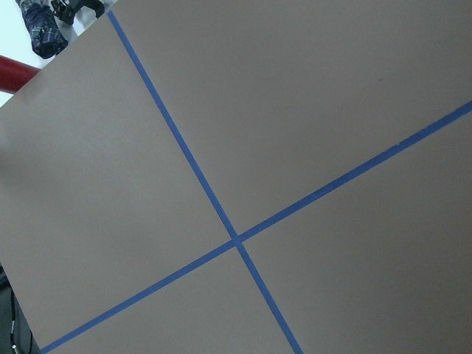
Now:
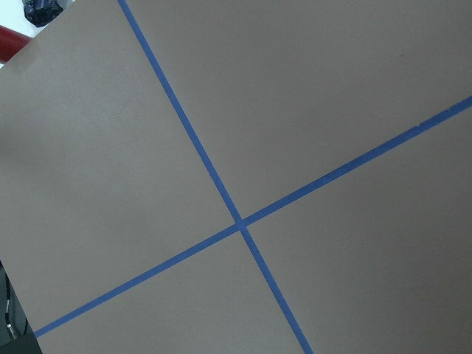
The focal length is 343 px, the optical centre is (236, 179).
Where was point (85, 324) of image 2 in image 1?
[90, 340]
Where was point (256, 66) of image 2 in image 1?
[247, 92]
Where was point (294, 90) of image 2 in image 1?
[283, 113]
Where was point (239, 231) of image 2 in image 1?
[235, 247]
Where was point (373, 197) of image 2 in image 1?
[359, 212]
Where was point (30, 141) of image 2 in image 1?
[38, 166]
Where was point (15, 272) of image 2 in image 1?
[23, 291]
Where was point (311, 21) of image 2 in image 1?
[296, 50]
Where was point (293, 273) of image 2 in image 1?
[287, 286]
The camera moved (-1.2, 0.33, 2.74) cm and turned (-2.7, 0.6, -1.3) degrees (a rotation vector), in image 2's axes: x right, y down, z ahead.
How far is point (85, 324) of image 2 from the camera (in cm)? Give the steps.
In image 1: (90, 340)
Lens distortion: small
Without the rotation = (90, 340) rotated by (2.7, -0.6, 1.3) degrees = (85, 318)
Parallax in y = 318 - 324 = -6 px, too small to triangulate
Estimated depth ≈ 52.9 cm
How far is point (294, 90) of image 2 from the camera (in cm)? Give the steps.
In image 1: (283, 113)
Lens distortion: small
Without the rotation = (283, 113) rotated by (2.7, -0.6, 1.3) degrees = (281, 97)
Parallax in x = 281 - 294 = -13 px
Pixels from centre = 281 - 236 = 45 px
Depth = (focal length × move right - pixels from centre × move ahead) / parallax = (343 × (-1.2) - 45 × 2.74) / (-13) = (-411.6 - 123.3) / (-13) = -534.9 / (-13) = 41.1 cm
